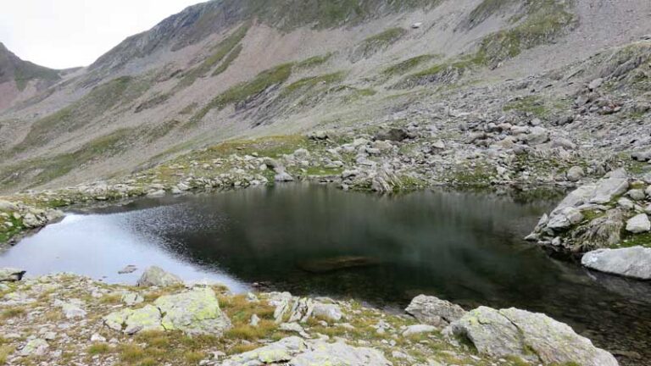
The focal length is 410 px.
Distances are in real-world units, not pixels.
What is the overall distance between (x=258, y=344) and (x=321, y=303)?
18.9ft

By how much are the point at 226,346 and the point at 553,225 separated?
31649 millimetres

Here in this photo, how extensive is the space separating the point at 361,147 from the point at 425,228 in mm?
37534

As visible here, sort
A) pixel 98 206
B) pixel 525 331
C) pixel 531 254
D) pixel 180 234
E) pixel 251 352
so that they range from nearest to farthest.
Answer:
pixel 251 352 < pixel 525 331 < pixel 531 254 < pixel 180 234 < pixel 98 206

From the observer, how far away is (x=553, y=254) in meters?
33.6

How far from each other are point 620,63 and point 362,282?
73176mm

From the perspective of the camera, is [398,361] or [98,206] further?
[98,206]

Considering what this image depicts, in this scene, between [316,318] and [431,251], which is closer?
[316,318]

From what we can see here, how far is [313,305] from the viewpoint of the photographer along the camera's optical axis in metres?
20.0

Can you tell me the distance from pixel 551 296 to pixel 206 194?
49.6 metres

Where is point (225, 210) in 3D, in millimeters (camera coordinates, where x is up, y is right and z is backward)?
(-3495, -12744, -52438)

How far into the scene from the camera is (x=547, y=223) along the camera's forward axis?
37500mm

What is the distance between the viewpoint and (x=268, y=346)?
48.3 ft

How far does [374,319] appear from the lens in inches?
826

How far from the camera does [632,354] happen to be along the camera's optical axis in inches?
743

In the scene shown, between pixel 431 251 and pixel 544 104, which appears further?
pixel 544 104

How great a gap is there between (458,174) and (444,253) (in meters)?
33.1

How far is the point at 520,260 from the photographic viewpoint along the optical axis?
32.5 metres

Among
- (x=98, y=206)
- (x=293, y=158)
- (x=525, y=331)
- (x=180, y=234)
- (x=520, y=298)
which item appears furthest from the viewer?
(x=293, y=158)

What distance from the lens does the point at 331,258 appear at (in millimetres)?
33906

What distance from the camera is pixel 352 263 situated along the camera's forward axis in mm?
32656

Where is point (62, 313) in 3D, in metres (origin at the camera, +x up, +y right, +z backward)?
(-5.89, -11.84, -18.59)

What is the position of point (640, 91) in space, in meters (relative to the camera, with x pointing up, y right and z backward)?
(14.63, 50.57, -66.38)
